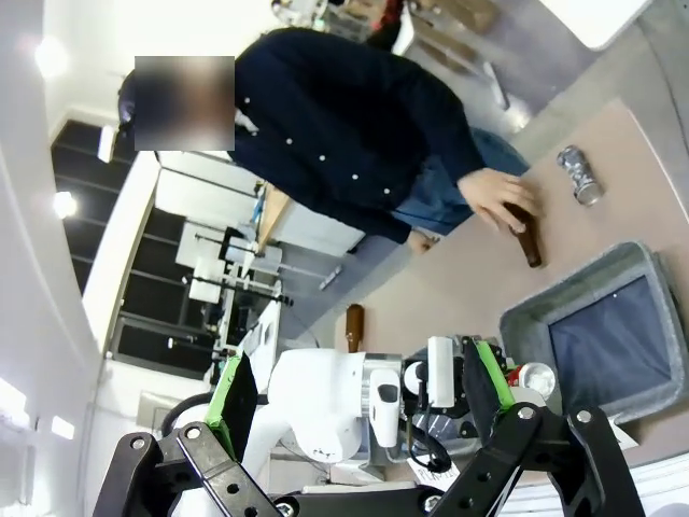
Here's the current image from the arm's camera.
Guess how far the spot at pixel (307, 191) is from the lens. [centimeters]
around 99.3 cm
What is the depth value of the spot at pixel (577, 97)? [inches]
around 63.0 in
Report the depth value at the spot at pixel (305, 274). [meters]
around 4.560 m
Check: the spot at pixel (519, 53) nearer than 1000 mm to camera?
no
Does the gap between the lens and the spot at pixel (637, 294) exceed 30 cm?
yes
